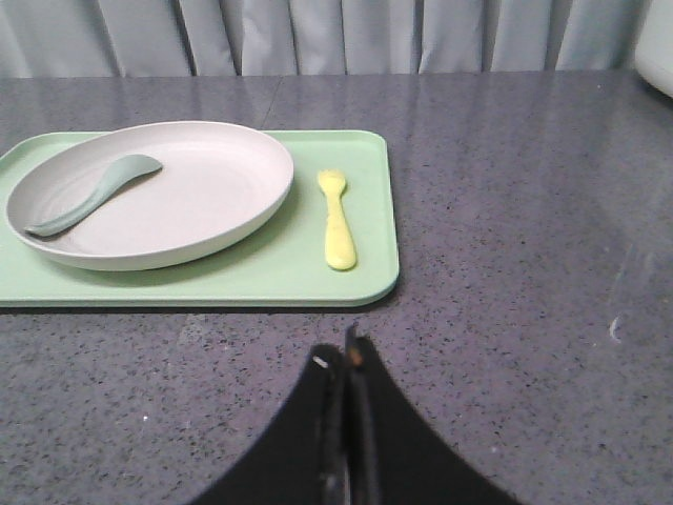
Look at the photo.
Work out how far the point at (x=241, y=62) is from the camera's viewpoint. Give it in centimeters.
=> 74.9
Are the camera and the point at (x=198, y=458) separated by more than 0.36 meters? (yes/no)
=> no
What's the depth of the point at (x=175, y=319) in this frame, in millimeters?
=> 334
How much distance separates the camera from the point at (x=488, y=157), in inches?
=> 20.1
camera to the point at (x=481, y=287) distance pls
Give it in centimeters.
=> 35.2
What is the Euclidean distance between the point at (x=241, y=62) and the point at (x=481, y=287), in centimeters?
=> 54.3
